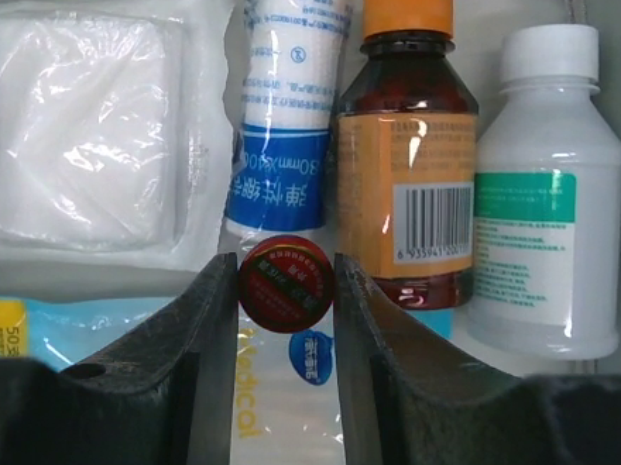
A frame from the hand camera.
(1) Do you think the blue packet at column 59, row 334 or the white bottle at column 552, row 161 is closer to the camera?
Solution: white bottle
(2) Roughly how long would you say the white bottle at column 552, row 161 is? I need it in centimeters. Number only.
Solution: 10.0
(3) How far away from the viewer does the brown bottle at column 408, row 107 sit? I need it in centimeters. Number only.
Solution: 16.3
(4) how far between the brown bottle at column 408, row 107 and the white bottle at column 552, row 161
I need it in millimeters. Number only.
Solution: 45
